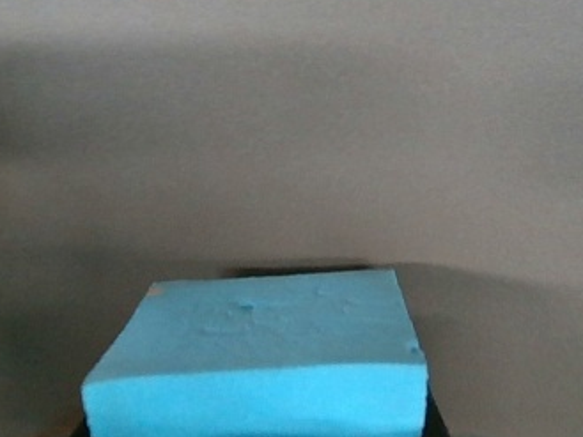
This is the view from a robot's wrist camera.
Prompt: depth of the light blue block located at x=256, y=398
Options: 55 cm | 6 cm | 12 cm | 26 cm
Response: 12 cm

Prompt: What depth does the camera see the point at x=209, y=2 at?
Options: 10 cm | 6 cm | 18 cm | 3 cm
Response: 18 cm

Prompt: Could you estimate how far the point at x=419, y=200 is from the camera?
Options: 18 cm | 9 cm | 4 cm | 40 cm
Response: 18 cm

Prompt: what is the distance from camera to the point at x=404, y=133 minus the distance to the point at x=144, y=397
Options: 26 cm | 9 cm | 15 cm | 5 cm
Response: 5 cm

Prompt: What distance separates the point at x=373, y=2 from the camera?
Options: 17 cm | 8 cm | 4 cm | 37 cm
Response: 17 cm

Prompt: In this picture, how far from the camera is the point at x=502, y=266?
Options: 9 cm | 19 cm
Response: 19 cm

